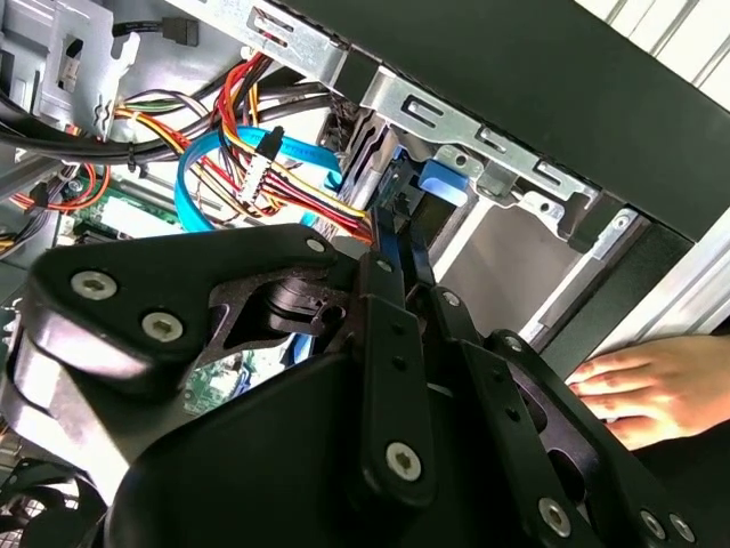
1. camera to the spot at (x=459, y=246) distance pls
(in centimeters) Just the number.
17.0
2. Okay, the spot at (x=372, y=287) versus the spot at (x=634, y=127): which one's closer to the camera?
spot at (x=372, y=287)
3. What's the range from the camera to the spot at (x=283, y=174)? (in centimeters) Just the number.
15.1
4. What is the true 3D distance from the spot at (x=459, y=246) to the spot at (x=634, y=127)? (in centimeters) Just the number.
6.7
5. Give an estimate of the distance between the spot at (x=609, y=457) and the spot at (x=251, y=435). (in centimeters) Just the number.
7.3
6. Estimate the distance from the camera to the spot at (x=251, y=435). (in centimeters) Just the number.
6.6
